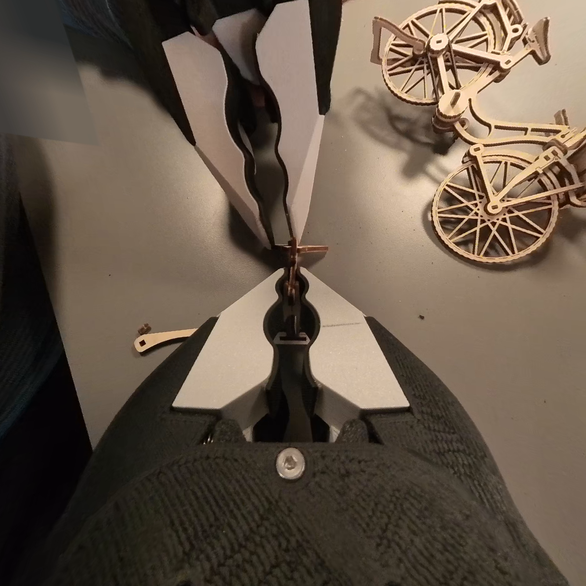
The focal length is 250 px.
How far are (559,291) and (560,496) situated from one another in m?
0.105

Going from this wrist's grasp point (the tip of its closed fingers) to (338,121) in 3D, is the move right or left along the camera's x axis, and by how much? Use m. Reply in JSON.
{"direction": "right", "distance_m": 0.035}

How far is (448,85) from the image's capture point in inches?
6.11

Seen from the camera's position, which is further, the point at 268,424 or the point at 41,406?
the point at 41,406

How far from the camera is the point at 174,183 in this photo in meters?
0.177

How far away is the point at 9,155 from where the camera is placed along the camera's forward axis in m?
0.186

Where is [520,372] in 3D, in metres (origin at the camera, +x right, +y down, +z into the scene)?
(0.123, 0.043, 0.133)

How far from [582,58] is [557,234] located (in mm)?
169

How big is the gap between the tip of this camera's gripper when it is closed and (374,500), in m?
0.121

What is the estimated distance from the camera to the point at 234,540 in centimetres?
4.1

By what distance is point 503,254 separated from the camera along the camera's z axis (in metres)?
0.152

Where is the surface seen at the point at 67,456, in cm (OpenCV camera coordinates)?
(-17.6, 12.8, 19.2)

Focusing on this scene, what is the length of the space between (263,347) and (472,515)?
0.061 m

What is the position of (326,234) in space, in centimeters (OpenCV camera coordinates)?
(2.2, -3.8, 16.1)

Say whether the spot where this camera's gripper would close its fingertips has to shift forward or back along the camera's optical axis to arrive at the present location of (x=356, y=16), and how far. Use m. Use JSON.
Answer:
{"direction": "forward", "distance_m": 0.068}

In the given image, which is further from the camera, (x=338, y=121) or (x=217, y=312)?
(x=338, y=121)

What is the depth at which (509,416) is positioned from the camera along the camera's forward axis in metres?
0.127

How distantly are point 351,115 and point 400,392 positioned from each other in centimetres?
20.4

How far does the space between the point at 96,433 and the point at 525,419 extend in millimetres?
226

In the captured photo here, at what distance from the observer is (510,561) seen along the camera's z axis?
39 millimetres

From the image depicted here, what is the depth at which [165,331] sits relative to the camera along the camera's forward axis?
14.4 cm

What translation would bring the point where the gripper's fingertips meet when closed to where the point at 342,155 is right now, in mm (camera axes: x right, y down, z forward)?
(36, -87, 26)

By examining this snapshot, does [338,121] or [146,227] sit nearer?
[146,227]

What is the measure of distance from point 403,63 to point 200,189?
16.3 centimetres

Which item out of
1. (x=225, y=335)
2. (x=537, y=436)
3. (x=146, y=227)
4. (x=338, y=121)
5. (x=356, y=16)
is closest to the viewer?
(x=225, y=335)

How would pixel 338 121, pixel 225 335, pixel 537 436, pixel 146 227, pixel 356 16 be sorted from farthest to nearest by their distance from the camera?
1. pixel 356 16
2. pixel 338 121
3. pixel 146 227
4. pixel 537 436
5. pixel 225 335

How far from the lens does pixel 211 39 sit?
0.123 meters
